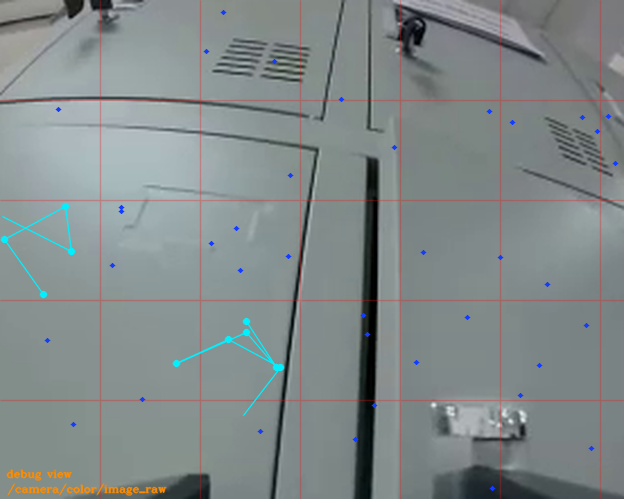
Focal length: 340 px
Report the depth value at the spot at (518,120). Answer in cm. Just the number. 26.7
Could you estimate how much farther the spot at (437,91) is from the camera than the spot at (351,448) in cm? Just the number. 15.4
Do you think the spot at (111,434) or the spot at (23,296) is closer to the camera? spot at (111,434)
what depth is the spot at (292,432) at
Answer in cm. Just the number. 11.4
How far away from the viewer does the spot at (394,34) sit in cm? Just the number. 31.6
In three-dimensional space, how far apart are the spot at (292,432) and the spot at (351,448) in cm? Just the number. 2.3
